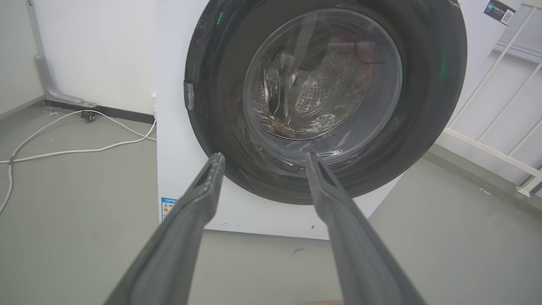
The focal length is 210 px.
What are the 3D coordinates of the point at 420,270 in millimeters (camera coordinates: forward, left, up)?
(713, -540, -446)

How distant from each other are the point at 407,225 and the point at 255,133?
0.872 meters

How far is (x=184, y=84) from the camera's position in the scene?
0.352 metres

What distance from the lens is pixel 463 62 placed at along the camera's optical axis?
0.329 meters

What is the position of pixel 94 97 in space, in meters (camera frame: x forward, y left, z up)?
(0.996, 0.876, 0.248)

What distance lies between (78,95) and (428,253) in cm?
173.1

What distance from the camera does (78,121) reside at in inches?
38.12

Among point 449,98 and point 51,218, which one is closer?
point 449,98

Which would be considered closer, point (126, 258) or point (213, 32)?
point (213, 32)

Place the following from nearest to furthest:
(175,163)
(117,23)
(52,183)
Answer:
(175,163) < (52,183) < (117,23)

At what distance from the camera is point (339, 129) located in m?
0.506

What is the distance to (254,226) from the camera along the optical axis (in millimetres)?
639

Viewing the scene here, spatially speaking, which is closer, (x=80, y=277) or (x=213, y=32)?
(x=213, y=32)

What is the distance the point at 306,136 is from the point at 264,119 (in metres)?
0.121

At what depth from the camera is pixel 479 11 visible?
0.358 m

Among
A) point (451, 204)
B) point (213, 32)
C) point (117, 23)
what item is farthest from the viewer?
point (451, 204)

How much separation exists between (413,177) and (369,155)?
106.7cm

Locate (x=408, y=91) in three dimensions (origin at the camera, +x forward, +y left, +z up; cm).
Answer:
(38.7, -26.4, 10.6)

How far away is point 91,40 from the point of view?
2.780 ft

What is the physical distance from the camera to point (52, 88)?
3.076 ft

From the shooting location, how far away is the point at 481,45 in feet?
1.261

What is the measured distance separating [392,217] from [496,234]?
2.008ft

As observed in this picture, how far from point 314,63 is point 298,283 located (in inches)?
23.39
